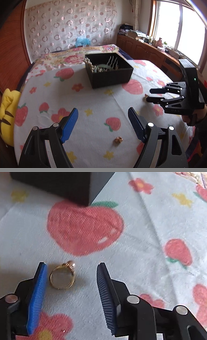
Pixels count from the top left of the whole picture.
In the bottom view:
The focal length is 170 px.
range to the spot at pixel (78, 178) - 0.146 meters.
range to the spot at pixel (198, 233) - 0.182 meters.
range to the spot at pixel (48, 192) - 0.181 meters.
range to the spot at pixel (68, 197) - 0.175 meters.
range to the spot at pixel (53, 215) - 0.165 meters.
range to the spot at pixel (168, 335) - 0.074 meters.
